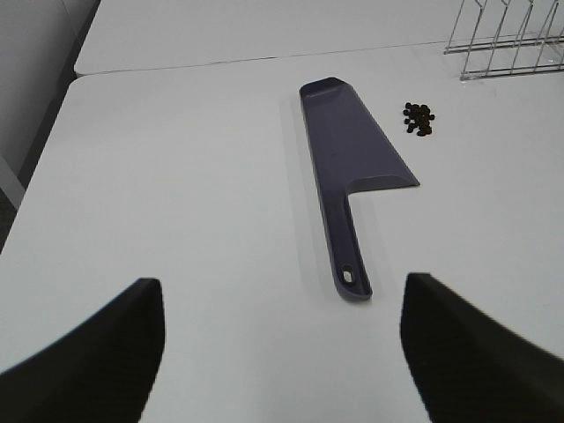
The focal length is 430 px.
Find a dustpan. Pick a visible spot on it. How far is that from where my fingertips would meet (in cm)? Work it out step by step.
Where the fingertips would meet: at (280, 306), depth ≈ 12.1 cm
Dustpan: at (348, 150), depth ≈ 52.3 cm
Forward = object depth − fingertip depth = 52.3 − 12.1 = 40.2 cm
Right of the fingertips ≈ 8.2 cm
Down from the fingertips ≈ -8.2 cm
Straight-line distance = √(forward² + right² + down²) = √(40.2² + 8.2² + (-8.2)²) = 41.8 cm
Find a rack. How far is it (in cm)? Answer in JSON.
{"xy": [511, 45], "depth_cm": 65.7}
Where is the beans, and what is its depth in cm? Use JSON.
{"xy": [420, 119], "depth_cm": 55.5}
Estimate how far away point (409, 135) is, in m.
0.537
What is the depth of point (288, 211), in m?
0.465
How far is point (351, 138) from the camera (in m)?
0.536
